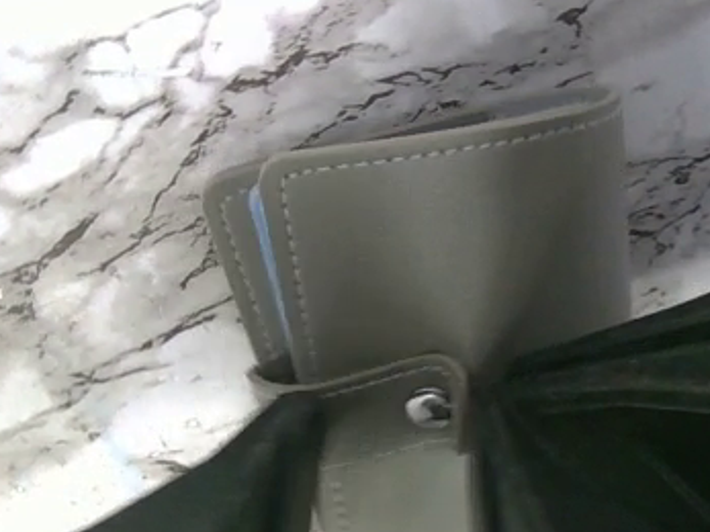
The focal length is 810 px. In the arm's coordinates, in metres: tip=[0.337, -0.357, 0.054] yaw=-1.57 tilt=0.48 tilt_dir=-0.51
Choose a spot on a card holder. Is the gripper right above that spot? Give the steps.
Card holder: pixel (397, 260)
Going straight down, the gripper lands at: (392, 407)
Gap right in the picture ≈ 0.002 m
Gap up in the picture ≈ 0.029 m
Picture right, in the arm's axes = (cos(yaw), sin(yaw)) = (cos(-1.57), sin(-1.57)) = (0.001, -1.000)
Picture up, in the arm's axes = (-sin(yaw), cos(yaw)) = (1.000, 0.001)
Move = gap right × picture right + gap up × picture up = 0.002 × (0.001, -1.000) + 0.029 × (1.000, 0.001) = (0.029, -0.002) m
New position = tip + move = (0.337, -0.357) + (0.029, -0.002) = (0.366, -0.359) m
Distance to move = √(0.029² + (-0.002)²) = 0.029 m
Lined up (within 0.02 m)? 0.029 ≥ 0.02, so no
